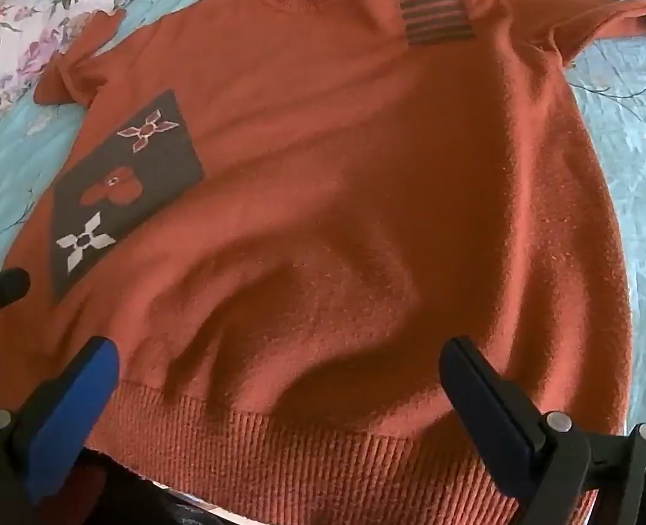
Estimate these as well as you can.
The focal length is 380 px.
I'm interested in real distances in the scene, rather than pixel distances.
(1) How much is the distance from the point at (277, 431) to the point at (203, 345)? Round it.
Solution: Approximately 6 cm.
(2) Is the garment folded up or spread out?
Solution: It is spread out, with some wrinkles in the fabric.
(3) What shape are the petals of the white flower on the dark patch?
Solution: Pointed, like narrow diamonds
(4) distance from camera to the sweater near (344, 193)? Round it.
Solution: Maybe 21 cm.
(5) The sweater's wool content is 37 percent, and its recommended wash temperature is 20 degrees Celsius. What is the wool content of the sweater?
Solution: 37 percent
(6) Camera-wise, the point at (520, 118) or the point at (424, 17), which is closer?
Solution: The point at (520, 118) is closer.
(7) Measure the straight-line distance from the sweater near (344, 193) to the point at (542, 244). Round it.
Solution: Estimated: 11 cm.
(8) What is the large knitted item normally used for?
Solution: It is worn on the upper body to keep warm.
